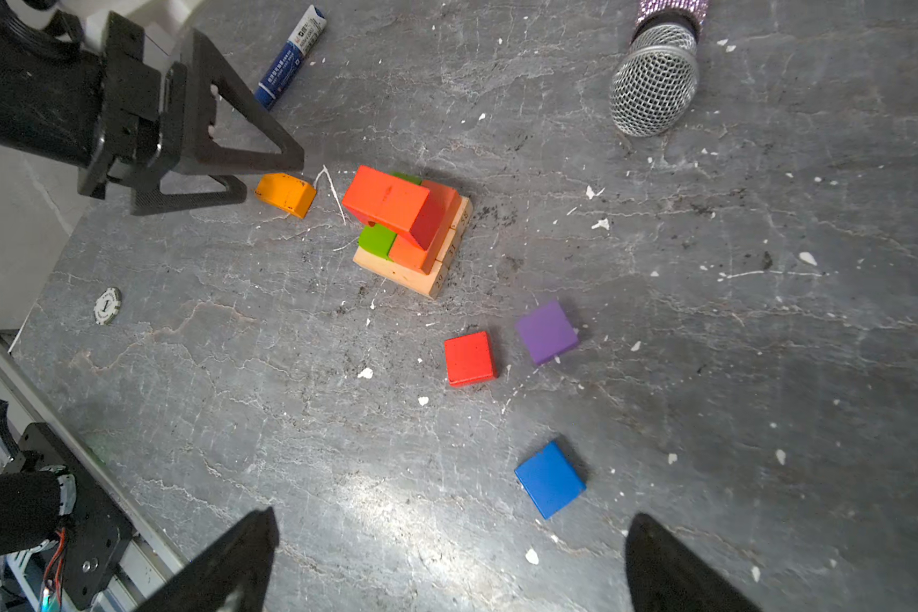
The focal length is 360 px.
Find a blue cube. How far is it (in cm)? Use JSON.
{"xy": [552, 484], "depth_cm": 20.6}
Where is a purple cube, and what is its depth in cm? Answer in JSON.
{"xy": [548, 336], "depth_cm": 22.6}
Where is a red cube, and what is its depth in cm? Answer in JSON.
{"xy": [470, 356], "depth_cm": 23.9}
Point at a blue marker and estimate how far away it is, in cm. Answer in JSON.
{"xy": [312, 23], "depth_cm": 37.4}
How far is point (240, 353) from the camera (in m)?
0.324
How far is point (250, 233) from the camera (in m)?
0.355
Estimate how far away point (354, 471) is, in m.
0.264
